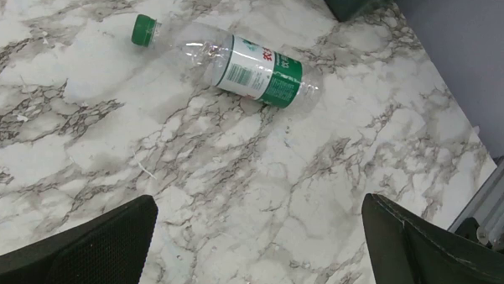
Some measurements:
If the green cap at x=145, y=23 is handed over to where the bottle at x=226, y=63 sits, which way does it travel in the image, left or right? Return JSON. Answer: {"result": "right"}
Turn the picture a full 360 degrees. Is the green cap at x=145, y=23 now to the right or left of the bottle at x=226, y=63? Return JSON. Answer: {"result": "left"}
